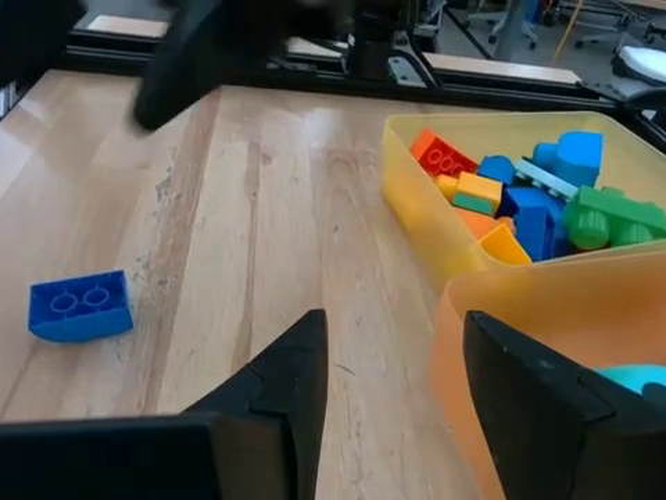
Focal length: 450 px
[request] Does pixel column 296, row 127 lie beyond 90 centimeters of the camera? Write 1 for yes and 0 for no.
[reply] 0
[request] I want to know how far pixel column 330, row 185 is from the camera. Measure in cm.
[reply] 40.5 centimeters
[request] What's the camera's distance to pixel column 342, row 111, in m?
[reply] 0.514 meters
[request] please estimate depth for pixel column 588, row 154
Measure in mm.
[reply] 383 millimeters
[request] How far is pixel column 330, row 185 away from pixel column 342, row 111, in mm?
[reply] 148 millimeters
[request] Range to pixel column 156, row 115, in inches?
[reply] 6.7 inches
